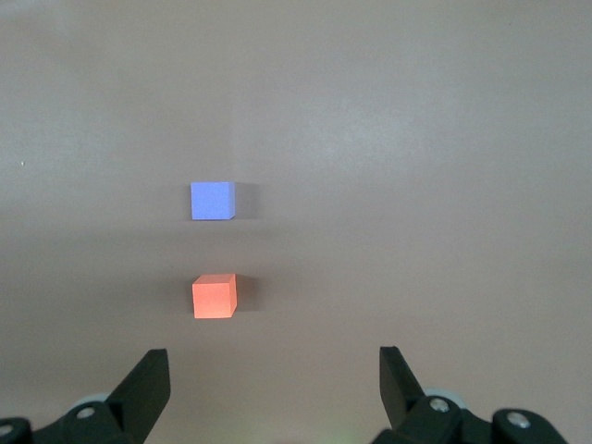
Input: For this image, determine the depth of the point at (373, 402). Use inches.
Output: about 26.9 in
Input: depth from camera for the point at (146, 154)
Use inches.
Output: about 24.4 in
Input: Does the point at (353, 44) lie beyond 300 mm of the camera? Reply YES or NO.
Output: YES
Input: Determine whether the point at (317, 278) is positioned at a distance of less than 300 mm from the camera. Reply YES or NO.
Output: NO
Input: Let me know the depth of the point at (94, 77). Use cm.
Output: about 60.2 cm
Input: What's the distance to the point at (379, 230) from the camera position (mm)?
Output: about 636 mm
